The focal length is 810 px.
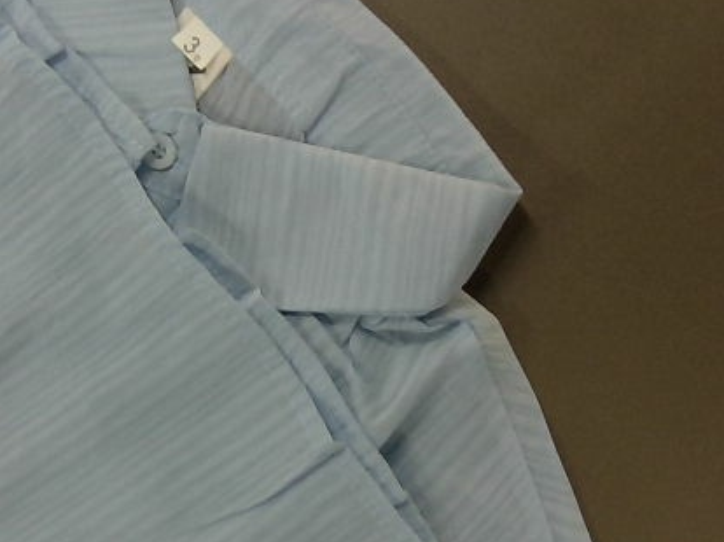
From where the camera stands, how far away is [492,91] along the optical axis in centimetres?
25.4

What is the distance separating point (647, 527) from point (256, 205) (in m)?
0.154

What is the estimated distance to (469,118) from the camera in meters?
0.255

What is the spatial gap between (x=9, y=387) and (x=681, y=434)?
21.8 centimetres

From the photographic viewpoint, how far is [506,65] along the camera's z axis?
0.254 meters

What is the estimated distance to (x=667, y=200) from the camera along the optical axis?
0.807 feet

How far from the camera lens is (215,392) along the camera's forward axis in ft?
0.864

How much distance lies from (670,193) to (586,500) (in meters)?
0.095

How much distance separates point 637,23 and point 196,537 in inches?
8.36

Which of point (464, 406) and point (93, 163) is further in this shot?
point (93, 163)

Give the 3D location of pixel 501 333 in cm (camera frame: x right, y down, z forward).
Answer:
(4.2, 1.9, 25.0)

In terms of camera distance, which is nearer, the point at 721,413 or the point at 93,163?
the point at 721,413

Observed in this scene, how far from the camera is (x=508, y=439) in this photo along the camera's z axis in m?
0.249

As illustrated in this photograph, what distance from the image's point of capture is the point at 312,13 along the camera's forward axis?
0.853 feet

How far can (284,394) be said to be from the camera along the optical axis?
259 mm

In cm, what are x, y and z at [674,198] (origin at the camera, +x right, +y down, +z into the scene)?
(9.2, -2.2, 24.6)

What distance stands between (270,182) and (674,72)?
12.7 centimetres

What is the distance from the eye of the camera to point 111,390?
269 millimetres

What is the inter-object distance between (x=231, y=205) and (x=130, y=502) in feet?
0.343

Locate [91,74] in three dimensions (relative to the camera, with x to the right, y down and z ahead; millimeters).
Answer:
(-93, -68, 271)

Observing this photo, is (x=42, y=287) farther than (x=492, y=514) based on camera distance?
Yes
